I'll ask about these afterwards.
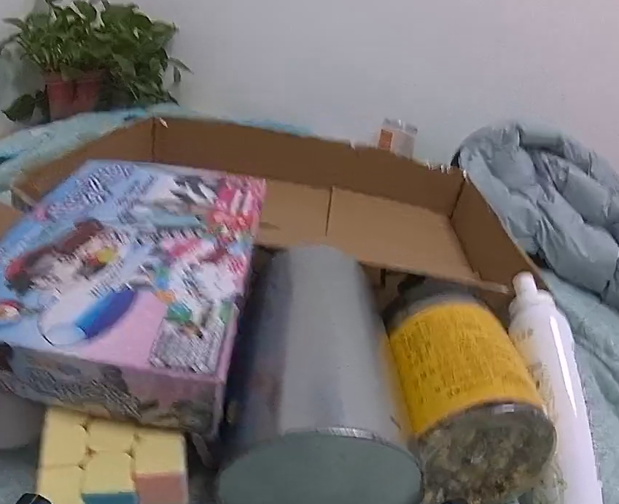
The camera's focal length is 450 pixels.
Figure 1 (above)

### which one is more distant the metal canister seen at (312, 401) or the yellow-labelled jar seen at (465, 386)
the yellow-labelled jar

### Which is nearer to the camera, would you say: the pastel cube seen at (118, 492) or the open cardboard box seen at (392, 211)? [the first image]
the pastel cube

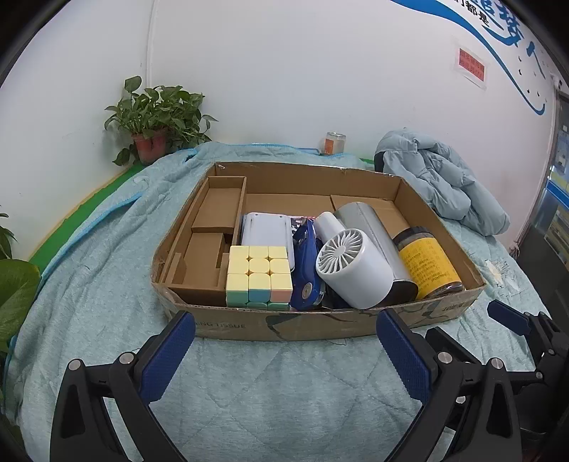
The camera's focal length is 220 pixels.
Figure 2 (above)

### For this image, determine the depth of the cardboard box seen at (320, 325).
21.2 cm

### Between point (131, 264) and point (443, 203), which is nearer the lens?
point (131, 264)

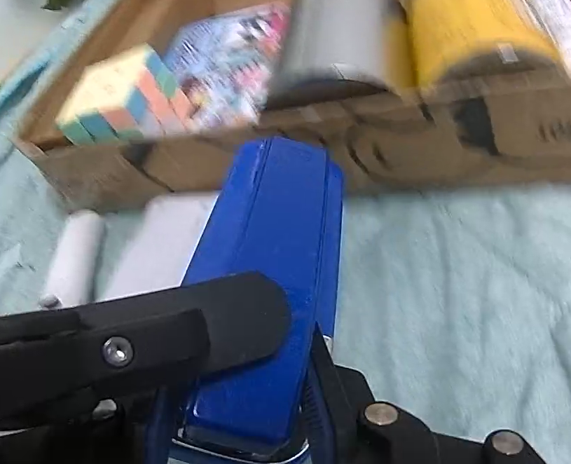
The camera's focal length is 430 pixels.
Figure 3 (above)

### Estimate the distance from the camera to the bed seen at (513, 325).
16.7 cm

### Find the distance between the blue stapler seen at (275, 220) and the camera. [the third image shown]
13.9 cm

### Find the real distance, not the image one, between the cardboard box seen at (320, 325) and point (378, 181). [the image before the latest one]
40.6 cm

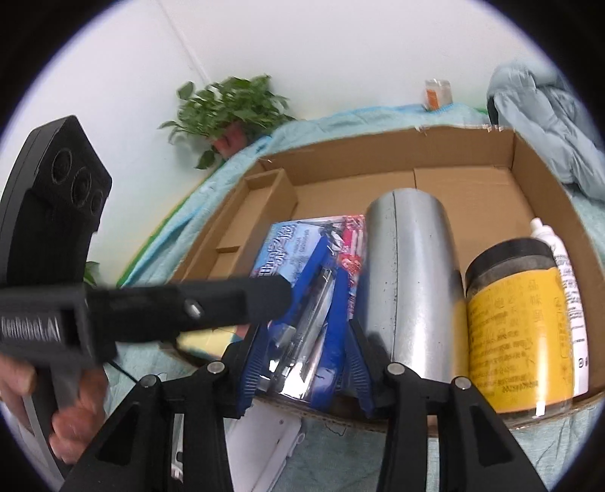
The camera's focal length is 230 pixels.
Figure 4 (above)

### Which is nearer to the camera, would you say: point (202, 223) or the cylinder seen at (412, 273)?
the cylinder seen at (412, 273)

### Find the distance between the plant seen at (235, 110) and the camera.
62.7 cm

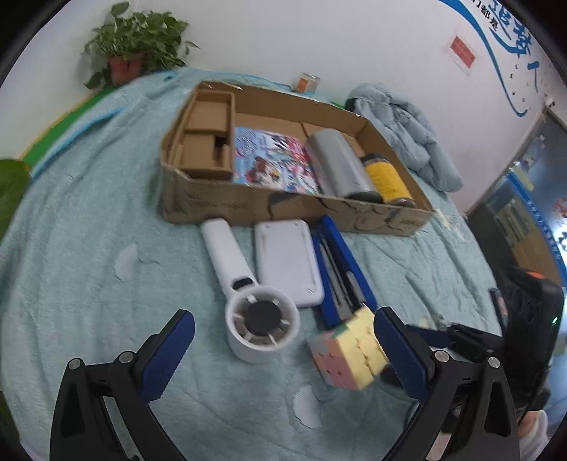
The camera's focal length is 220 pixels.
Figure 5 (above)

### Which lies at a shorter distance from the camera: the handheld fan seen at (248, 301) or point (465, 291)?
the handheld fan seen at (248, 301)

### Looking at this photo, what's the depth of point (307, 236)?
26.4 cm

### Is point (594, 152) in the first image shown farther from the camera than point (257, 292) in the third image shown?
yep

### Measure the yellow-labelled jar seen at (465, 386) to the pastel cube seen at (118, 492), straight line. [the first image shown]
14.2 cm

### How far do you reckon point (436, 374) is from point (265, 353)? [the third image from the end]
10.3 cm

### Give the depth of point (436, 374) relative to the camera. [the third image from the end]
16.7 cm

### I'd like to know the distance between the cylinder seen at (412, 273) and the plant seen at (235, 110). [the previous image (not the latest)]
75.4 cm

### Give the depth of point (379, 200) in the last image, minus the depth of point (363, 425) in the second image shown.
13.0 cm

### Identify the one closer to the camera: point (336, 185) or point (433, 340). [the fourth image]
point (433, 340)

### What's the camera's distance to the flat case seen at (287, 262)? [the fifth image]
24.0 cm

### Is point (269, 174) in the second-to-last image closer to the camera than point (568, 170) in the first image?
yep

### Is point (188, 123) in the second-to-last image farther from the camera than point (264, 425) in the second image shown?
yep

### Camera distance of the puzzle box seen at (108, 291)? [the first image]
15.4 cm

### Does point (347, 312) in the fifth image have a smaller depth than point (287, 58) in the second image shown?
yep

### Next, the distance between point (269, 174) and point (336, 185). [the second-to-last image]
11.4 cm

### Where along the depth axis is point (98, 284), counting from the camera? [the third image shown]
25.8 cm

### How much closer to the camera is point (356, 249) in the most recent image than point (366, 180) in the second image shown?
17.0 cm

